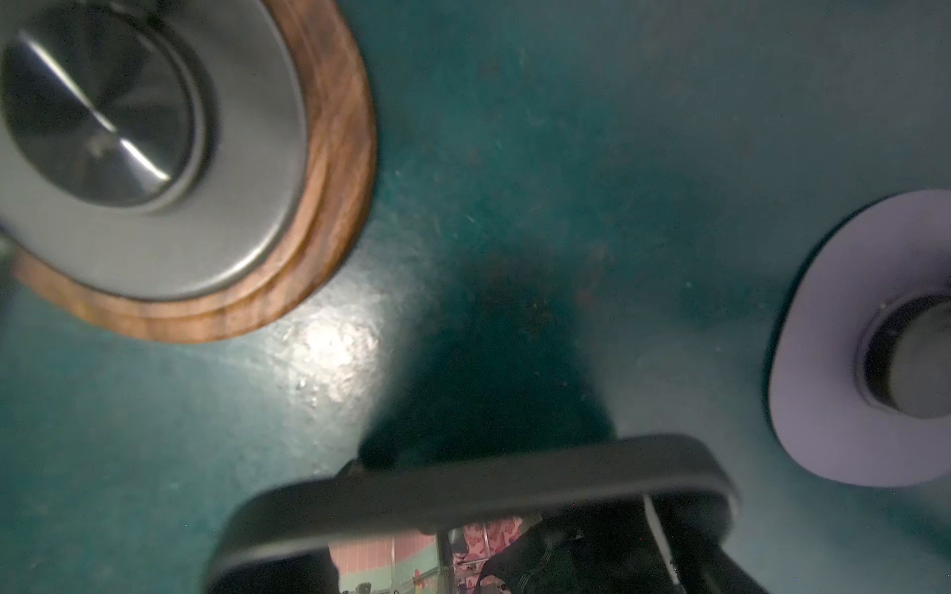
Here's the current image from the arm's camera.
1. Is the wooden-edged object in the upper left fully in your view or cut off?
Cut off by the picture's edge
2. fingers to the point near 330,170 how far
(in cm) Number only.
8.5
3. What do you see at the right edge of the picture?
It is a pale purple object with curved edges and a dark, knob-like part on it, though I can't tell exactly what it is.
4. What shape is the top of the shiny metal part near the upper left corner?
It is round, like a disc.
